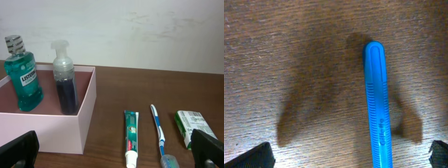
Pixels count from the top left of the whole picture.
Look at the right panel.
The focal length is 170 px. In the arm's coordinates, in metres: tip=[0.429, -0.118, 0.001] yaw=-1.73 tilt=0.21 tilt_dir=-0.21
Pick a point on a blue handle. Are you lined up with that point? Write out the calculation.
Blue handle: at (376, 112)
Where the gripper would land: (352, 141)
Error right in the picture ≈ 0.013 m
Error up in the picture ≈ 0.025 m
Picture right, in the arm's axes = (cos(yaw), sin(yaw)) = (cos(-1.73), sin(-1.73)) = (-0.159, -0.987)
Picture up, in the arm's axes = (-sin(yaw), cos(yaw)) = (0.987, -0.159)
Move = error right × picture right + error up × picture up = 0.013 × (-0.159, -0.987) + 0.025 × (0.987, -0.159) = (0.023, -0.017) m
Target = tip + move = (0.429, -0.118) + (0.023, -0.017) = (0.452, -0.135) m
Distance to move = √(0.023² + (-0.017)²) = 0.029 m
Lined up (within 0.02 m)? 0.029 ≥ 0.02, so no
